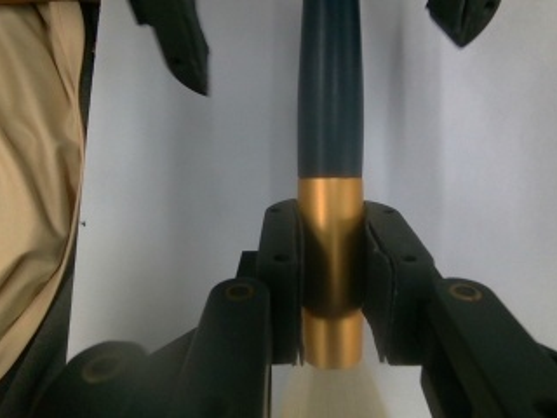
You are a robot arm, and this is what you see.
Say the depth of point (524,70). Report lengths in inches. 5.5 inches
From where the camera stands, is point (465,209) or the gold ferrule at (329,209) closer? the gold ferrule at (329,209)
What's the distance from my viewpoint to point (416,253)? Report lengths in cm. 7.0 centimetres
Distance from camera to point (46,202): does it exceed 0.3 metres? no
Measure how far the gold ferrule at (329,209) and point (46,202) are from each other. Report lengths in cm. 22.7 centimetres
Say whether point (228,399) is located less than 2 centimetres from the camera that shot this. no
